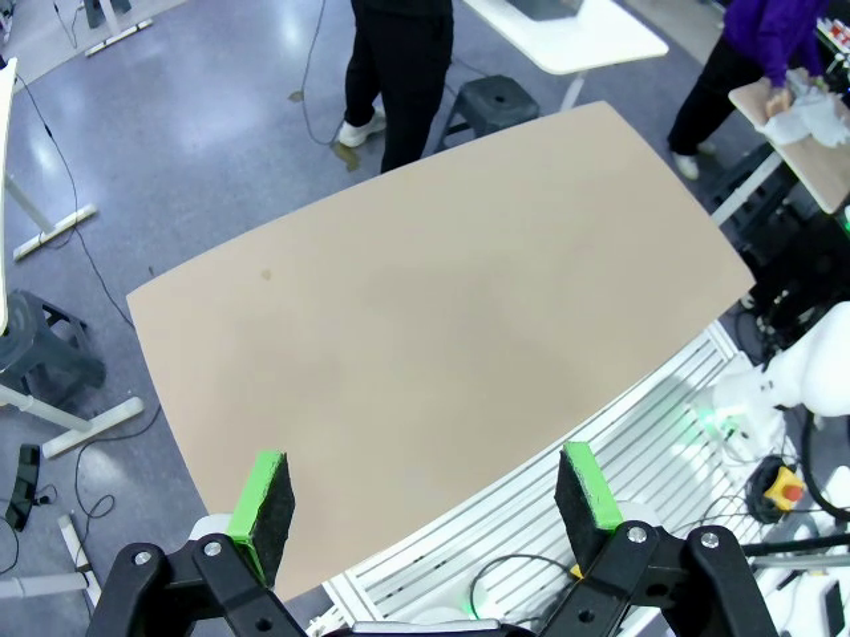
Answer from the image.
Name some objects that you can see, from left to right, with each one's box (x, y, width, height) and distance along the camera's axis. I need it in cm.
1. dark gray plastic stool: [0, 291, 106, 112]; 117.6 cm
2. white table: [0, 58, 143, 400]; 138.9 cm
3. dark gray plastic stool: [436, 76, 103, 75]; 167.7 cm
4. white table: [465, 0, 203, 110]; 126.0 cm
5. white table: [712, 81, 138, 145]; 136.0 cm

